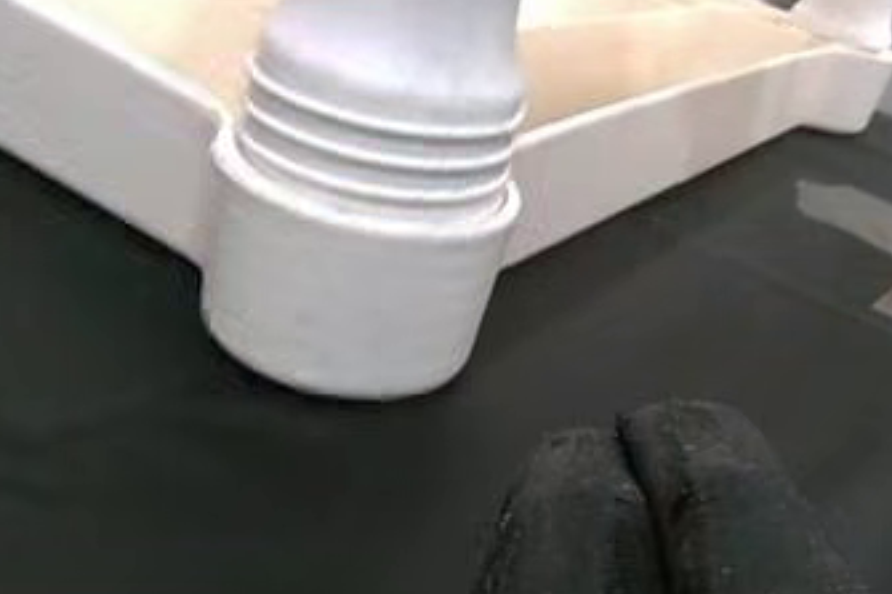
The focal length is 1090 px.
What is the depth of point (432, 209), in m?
0.187
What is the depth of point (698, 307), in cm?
30.5
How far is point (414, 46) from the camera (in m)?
0.174
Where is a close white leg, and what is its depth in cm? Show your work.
Pixel: (366, 193)
Edges: (267, 29), (518, 62)
Apparent size = √((518 − 267)² + (62 − 29)²) = 253 px
Actual size ≈ 4.2 cm
Depth = focal length × actual size / apparent size = 1090 × 4.2 / 253 = 18.1 cm
